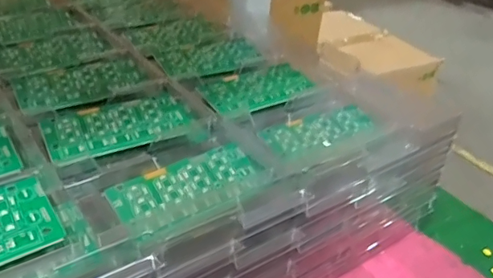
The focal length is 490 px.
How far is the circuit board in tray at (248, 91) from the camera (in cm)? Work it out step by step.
Edge pixels: (209, 102), (305, 77)
True size ≈ 8.2 cm
Apparent size = √((305 − 209)² + (102 − 77)²) = 99 px
Depth = focal length × true size ÷ apparent size = 490 × 8.2 ÷ 99 = 40.6 cm
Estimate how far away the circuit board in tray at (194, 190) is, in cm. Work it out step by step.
Edge pixels: (120, 218), (260, 165)
True size ≈ 9.3 cm
Apparent size = √((260 − 120)² + (218 − 165)²) = 150 px
Depth = focal length × true size ÷ apparent size = 490 × 9.3 ÷ 150 = 30.4 cm
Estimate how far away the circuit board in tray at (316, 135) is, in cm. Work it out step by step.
Edge pixels: (268, 145), (367, 115)
True size ≈ 7.8 cm
Apparent size = √((367 − 268)² + (145 − 115)²) = 103 px
Depth = focal length × true size ÷ apparent size = 490 × 7.8 ÷ 103 = 37.1 cm
